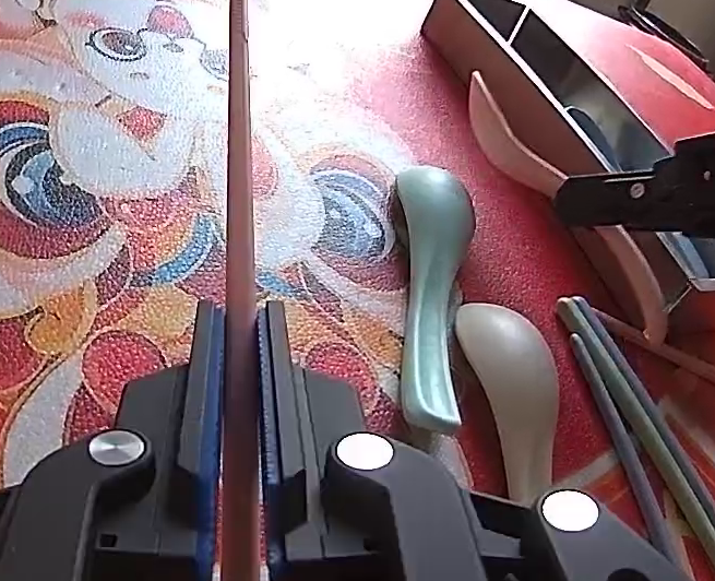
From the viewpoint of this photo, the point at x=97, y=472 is 7.1cm away.
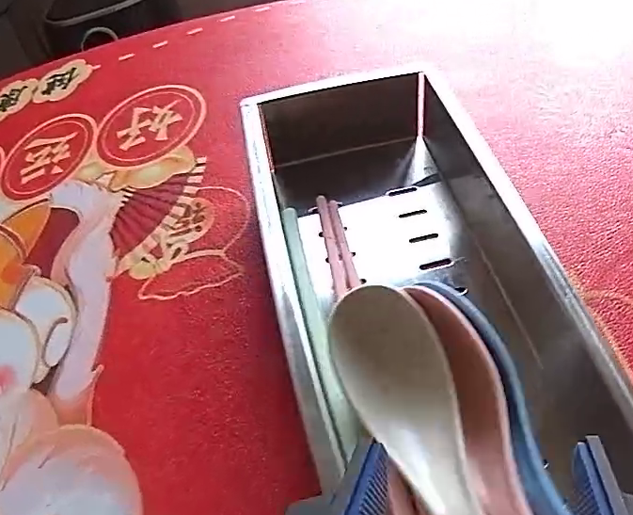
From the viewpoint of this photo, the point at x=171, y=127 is 34.0cm away.
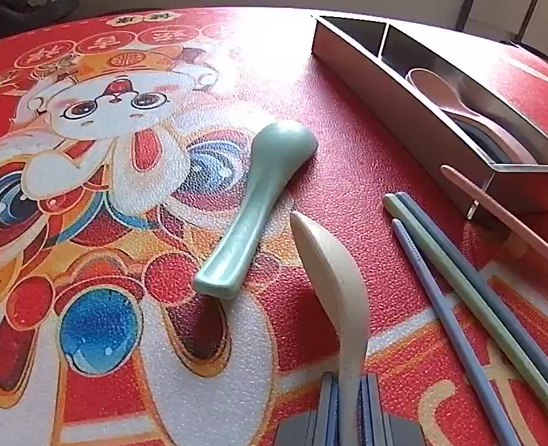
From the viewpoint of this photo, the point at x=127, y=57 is 35.6cm away.
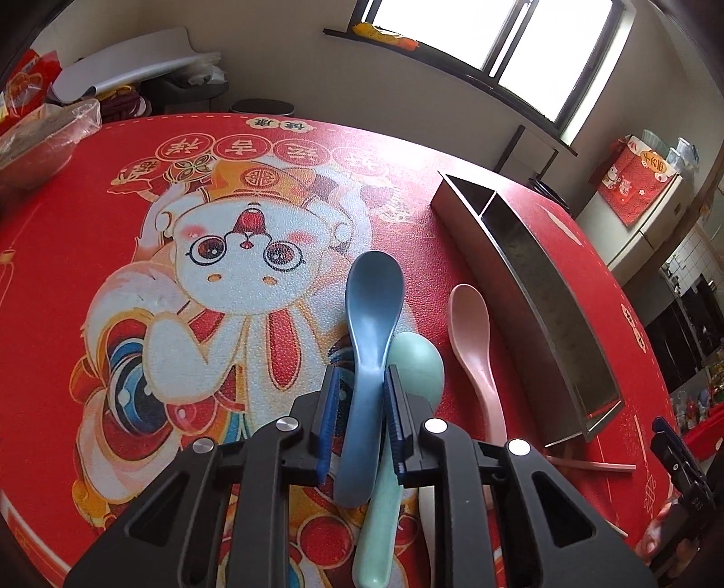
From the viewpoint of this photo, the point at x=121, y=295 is 12.6cm away.
